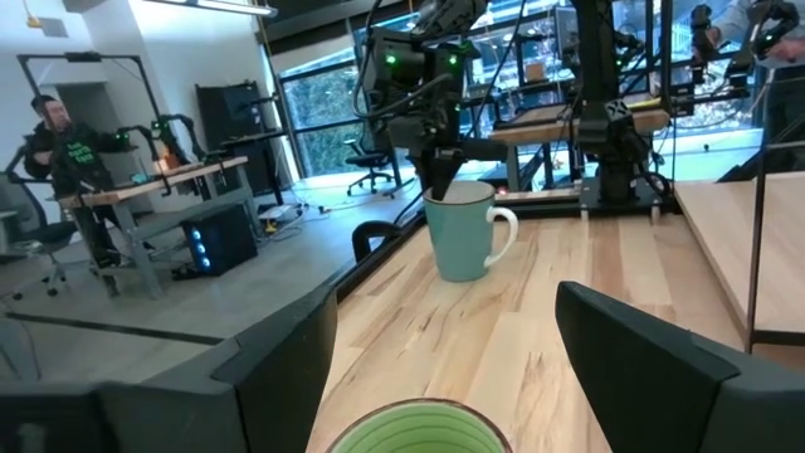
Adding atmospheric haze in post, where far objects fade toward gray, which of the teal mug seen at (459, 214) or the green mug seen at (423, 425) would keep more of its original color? the green mug
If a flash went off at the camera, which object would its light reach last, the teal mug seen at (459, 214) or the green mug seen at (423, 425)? the teal mug
